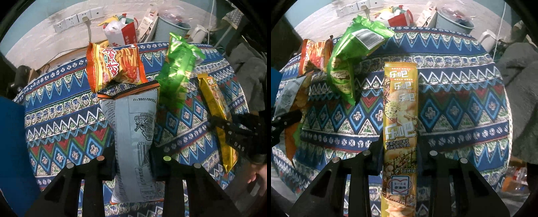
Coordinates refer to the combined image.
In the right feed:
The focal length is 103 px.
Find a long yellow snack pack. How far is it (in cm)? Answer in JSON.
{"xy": [400, 103], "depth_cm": 10.1}
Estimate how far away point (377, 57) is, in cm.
15.9
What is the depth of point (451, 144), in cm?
12.3
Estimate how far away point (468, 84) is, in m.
0.137
